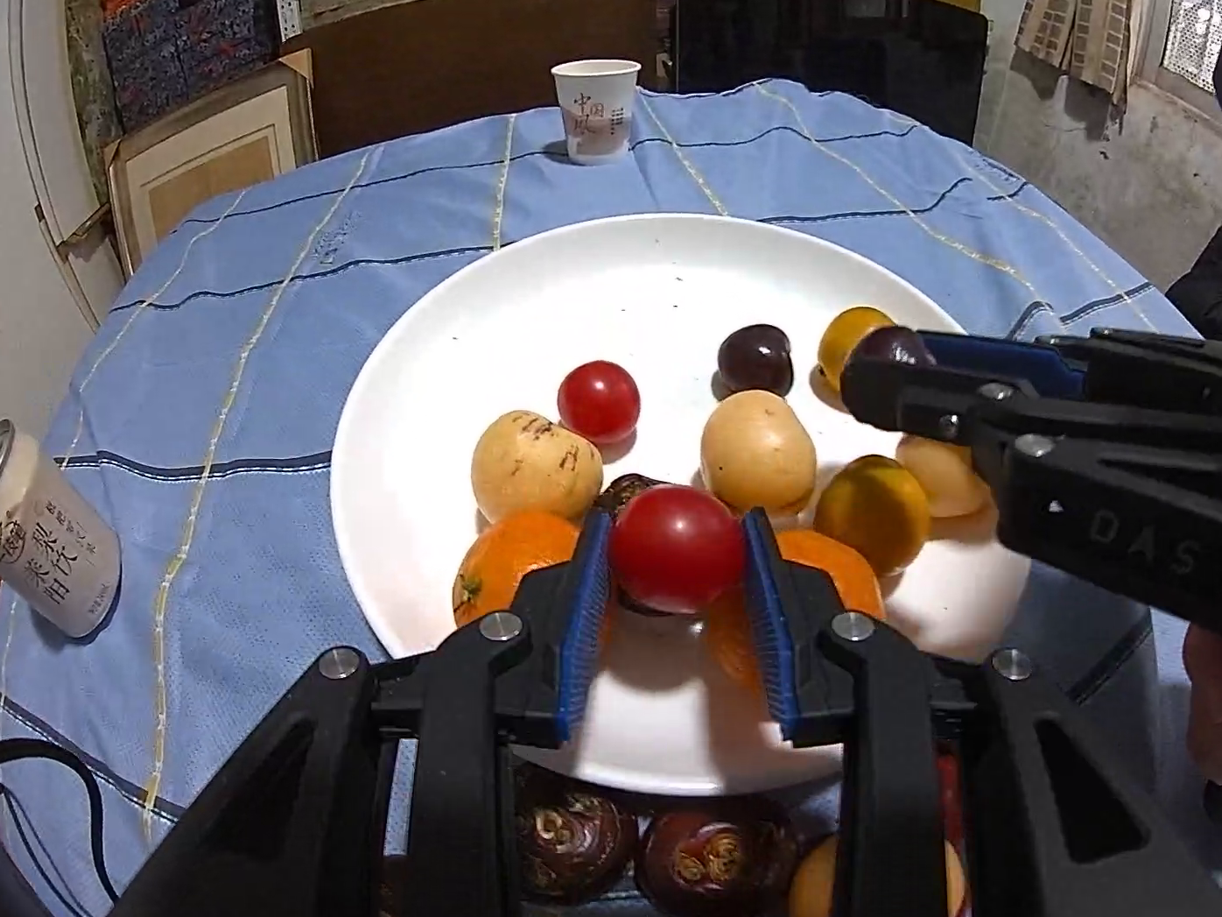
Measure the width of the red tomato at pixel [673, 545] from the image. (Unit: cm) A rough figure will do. 3 centimeters
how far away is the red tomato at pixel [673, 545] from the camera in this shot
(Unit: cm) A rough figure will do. 10 centimeters
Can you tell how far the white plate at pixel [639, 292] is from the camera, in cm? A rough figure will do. 27 centimeters
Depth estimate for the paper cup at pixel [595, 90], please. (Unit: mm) 374 millimeters
